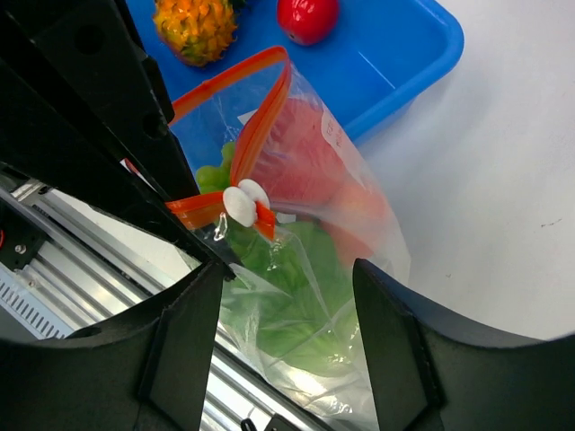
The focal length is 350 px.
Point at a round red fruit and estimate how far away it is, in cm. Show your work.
Position in the image: (306, 20)
Edges: (278, 22), (335, 22)
Size in the image = 335 - 278 = 57 px
Real size ~ 7.4 cm
Depth = focal length * real size / size in the image = 350 * 7.4 / 57 = 45.4 cm
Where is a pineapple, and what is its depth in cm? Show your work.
Position in the image: (196, 27)
Edges: (159, 33), (233, 33)
Size in the image = 233 - 159 = 74 px
Real size ~ 9.6 cm
Depth = focal length * real size / size in the image = 350 * 9.6 / 74 = 45.4 cm
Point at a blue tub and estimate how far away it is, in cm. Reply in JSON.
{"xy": [390, 48], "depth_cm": 42.8}
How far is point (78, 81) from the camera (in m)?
0.090
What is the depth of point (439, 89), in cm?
45.5
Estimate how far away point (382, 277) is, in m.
0.117
